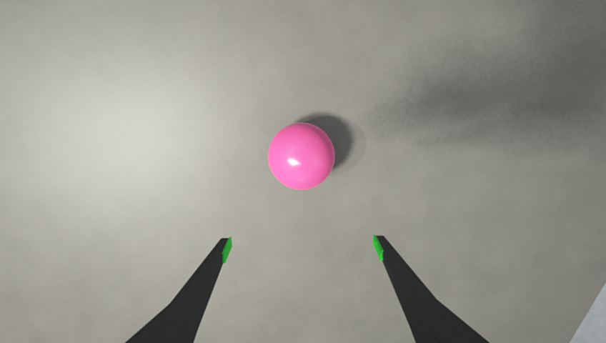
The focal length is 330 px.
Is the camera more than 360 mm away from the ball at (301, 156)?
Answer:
no
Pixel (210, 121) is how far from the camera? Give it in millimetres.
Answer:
297 mm
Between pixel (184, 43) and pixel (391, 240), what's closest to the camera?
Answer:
pixel (184, 43)
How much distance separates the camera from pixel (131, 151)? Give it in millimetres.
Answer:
301 mm
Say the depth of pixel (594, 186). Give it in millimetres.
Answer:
331 mm
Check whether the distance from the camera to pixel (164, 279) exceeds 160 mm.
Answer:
yes
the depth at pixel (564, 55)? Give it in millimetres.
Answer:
295 mm
